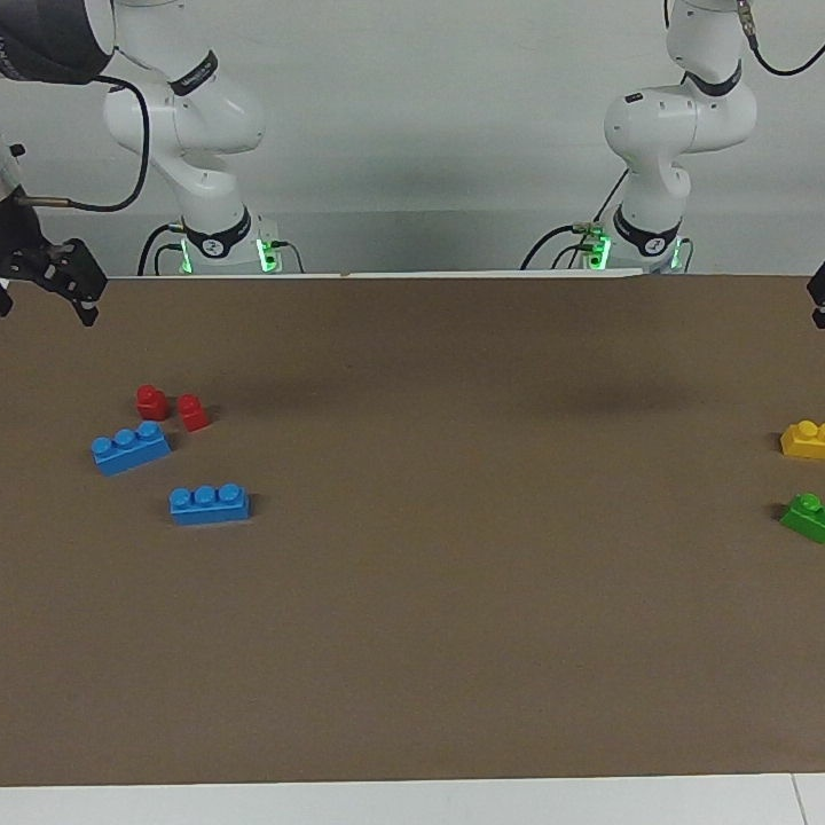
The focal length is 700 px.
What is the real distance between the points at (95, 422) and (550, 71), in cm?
123.8
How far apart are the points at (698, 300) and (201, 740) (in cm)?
100.4
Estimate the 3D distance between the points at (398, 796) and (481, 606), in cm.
23.7
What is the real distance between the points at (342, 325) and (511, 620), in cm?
55.8
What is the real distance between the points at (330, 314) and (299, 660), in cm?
57.4
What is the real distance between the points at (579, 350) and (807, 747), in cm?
62.9
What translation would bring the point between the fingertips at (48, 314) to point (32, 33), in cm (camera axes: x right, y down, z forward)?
10.3, -18.2, -20.6
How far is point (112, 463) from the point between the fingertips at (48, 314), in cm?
31.1
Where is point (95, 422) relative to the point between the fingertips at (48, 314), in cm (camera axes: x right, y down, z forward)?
-10.6, 11.7, 31.7
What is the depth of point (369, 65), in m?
1.564
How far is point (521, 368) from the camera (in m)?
1.131
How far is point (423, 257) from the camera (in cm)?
204.7
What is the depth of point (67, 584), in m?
0.905
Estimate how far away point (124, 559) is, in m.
0.925
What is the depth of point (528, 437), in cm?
105.3
